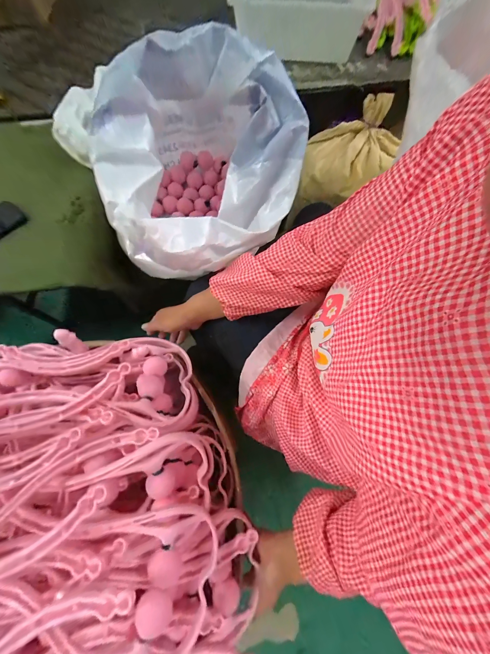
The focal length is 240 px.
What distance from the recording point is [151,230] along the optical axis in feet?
1.169

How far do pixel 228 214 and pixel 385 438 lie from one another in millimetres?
416

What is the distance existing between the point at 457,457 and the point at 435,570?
0.313ft

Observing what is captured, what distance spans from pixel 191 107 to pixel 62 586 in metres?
0.713

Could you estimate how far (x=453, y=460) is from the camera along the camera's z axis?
13.4 centimetres

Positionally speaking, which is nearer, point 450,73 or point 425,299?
point 425,299

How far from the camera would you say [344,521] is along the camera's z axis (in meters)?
0.351

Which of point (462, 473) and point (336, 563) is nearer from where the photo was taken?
point (462, 473)

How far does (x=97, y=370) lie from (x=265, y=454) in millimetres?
572

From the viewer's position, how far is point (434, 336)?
14.3 centimetres

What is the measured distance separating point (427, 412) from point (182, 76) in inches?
20.48

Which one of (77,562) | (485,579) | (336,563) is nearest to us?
(485,579)

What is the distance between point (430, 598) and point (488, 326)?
186 mm

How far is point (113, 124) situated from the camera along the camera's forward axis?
34.7 centimetres

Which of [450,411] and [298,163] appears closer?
[450,411]

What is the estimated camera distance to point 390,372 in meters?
0.181

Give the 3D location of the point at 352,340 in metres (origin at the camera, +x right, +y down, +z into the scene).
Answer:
(0.106, 0.013, 0.238)

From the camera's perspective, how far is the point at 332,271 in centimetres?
33.6

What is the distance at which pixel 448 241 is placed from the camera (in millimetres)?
166

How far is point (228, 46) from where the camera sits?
0.343m

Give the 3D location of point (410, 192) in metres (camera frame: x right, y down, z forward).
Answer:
(0.157, -0.127, 0.228)

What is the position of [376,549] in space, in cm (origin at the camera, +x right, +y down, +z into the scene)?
(12.1, 20.5, 22.2)

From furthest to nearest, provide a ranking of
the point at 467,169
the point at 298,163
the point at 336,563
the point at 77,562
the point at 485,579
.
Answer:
the point at 298,163
the point at 336,563
the point at 77,562
the point at 467,169
the point at 485,579
